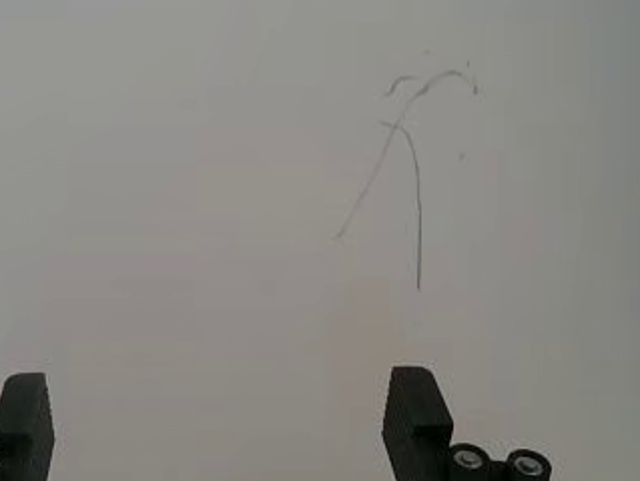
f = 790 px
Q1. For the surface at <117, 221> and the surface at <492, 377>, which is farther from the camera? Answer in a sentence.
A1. Seen from the camera, of the surface at <117, 221> and the surface at <492, 377> the further one is the surface at <492, 377>.

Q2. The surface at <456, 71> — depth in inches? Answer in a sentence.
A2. The surface at <456, 71> appears at a camera distance of 22.1 inches.

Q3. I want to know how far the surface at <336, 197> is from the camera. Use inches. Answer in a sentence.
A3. The camera's distance to the surface at <336, 197> comes out to 18.6 inches.

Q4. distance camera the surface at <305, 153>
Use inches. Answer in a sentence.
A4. From where the picture was taken, the surface at <305, 153> is about 17.9 inches away.

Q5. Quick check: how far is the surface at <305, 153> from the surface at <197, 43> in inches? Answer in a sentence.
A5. The direct distance between the surface at <305, 153> and the surface at <197, 43> works out to 3.6 inches.

